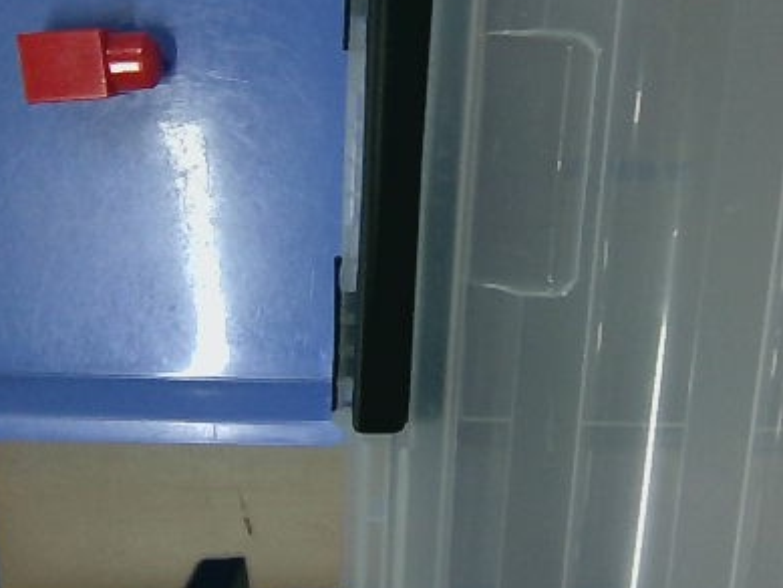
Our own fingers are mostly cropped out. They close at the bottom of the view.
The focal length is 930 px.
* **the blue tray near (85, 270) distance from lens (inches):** 18.3
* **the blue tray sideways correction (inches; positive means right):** -8.0
